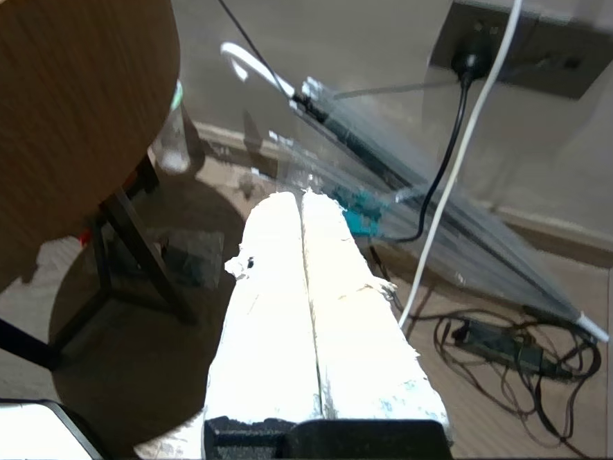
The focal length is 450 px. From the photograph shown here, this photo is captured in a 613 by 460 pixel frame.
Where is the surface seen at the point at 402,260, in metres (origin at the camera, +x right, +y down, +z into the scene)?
(0.156, 0.053, 0.774)

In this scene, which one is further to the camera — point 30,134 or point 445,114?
point 445,114

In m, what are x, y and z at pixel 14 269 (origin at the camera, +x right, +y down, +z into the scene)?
(-0.515, 0.069, 0.732)

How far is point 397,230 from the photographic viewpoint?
25.49 inches

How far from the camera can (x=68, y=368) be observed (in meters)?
0.664

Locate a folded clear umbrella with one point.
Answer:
[451, 236]

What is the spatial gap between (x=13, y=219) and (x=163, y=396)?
0.488 m

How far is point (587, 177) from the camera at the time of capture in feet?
2.141

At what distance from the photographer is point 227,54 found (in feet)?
2.078

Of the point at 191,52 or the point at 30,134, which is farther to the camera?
the point at 191,52

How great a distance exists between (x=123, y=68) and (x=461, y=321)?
2.097 feet

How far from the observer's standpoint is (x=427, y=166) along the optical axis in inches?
24.46

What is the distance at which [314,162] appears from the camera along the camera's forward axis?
64.4 centimetres

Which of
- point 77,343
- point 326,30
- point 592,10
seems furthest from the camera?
point 77,343

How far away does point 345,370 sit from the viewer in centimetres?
7.9

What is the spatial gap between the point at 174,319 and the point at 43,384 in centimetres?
22.4

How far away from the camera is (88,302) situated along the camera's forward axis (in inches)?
26.61

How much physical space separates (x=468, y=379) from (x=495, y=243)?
218 millimetres
